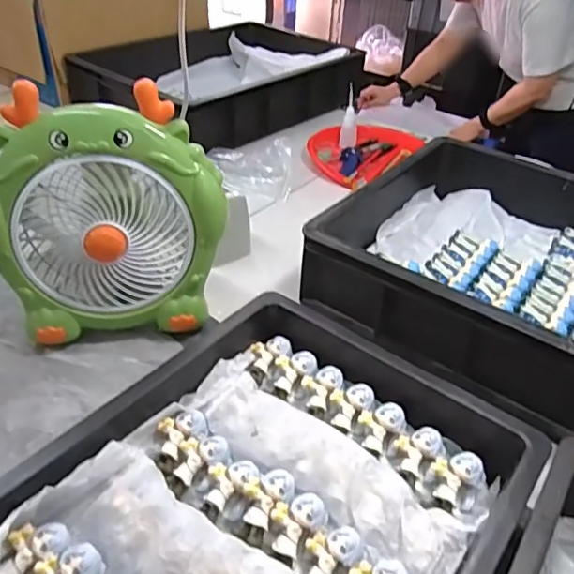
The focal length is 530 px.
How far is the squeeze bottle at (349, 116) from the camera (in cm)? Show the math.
Edge pixels: (351, 82), (346, 148)
Real span ≈ 14.0 cm
Span in pixels = √((351 - 346)² + (148 - 82)²) = 66 px
Distance = focal length · real span / span in pixels = 530 · 14.0 / 66 = 112.4 cm
